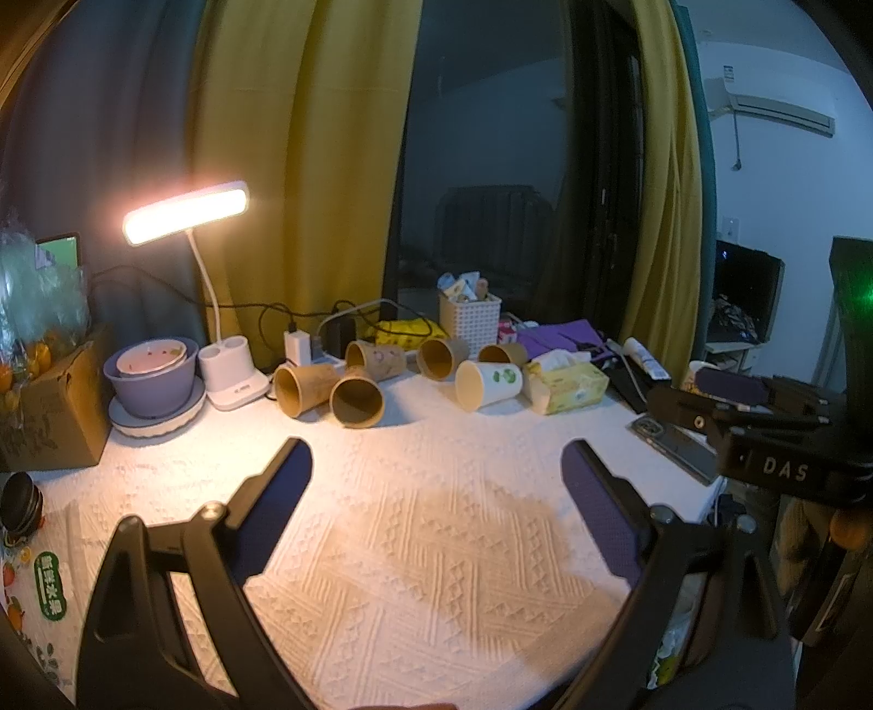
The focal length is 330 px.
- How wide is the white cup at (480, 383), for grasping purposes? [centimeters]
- 5.9cm
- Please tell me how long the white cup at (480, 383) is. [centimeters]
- 10.1cm
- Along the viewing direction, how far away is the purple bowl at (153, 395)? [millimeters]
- 328mm
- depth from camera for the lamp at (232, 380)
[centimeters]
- 46.3cm
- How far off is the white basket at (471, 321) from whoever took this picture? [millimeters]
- 630mm
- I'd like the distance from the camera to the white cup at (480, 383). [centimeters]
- 46.0cm
